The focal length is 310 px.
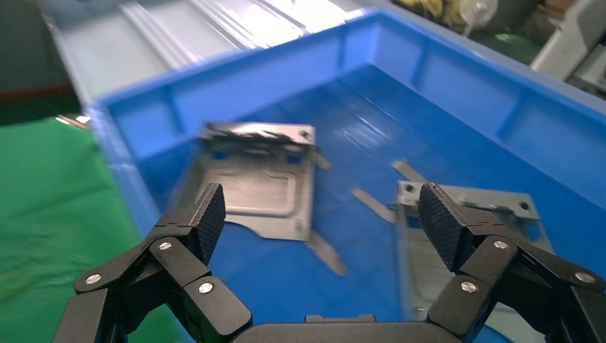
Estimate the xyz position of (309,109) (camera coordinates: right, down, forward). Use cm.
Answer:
(0.6, -9.2, 43.8)

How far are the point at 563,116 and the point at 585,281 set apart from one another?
1.086 feet

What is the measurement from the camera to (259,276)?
0.272 m

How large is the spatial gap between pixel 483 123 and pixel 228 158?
0.327 metres

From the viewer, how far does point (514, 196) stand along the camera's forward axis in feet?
1.042

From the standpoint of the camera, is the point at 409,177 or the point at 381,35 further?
the point at 381,35

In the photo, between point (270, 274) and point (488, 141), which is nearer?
point (270, 274)

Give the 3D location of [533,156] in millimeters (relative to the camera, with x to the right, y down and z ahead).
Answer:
(273, -22, 370)

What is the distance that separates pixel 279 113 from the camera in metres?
0.431

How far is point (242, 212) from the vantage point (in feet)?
1.029

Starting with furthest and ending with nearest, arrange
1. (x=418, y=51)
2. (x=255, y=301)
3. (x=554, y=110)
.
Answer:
(x=418, y=51) → (x=554, y=110) → (x=255, y=301)

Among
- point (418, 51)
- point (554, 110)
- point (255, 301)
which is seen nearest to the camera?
point (255, 301)

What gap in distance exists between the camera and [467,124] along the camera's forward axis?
1.383 ft

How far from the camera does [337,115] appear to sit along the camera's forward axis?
0.433 metres

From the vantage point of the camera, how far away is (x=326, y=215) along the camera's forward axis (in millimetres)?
322

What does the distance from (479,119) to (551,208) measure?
5.31 inches

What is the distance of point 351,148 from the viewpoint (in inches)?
15.34

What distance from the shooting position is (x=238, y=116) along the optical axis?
41.7cm

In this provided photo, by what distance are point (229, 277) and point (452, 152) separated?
0.301 metres

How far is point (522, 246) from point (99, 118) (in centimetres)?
33.3

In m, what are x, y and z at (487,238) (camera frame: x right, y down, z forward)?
(0.059, 0.021, 0.100)

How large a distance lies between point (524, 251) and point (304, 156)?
28.2 cm

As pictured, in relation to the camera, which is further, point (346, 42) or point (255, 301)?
point (346, 42)
